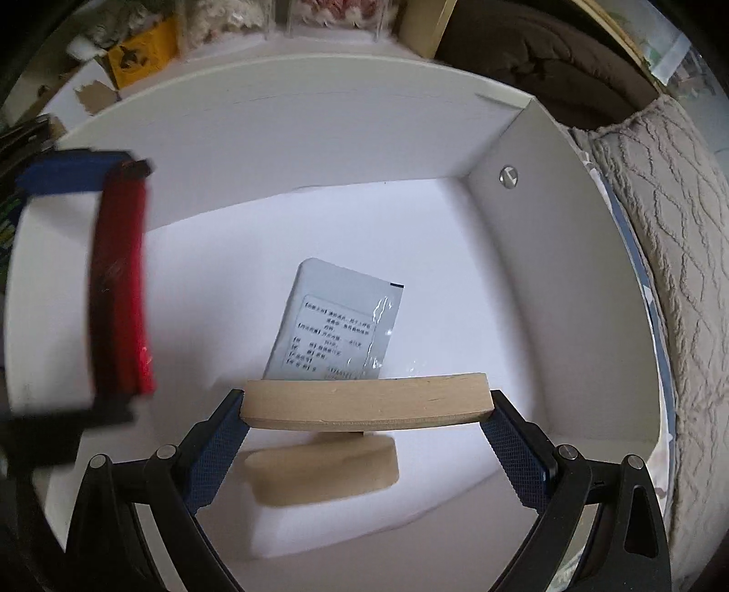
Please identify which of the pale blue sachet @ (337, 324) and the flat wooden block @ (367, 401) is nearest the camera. The flat wooden block.
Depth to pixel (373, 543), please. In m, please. Approx. 0.140 m.
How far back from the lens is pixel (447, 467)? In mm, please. Approx. 175 mm.
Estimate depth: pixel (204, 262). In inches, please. Approx. 6.7 in.
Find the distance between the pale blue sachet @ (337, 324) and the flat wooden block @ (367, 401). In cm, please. Approx. 7.9 cm.
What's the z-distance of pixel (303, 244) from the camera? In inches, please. Approx. 7.4 in.
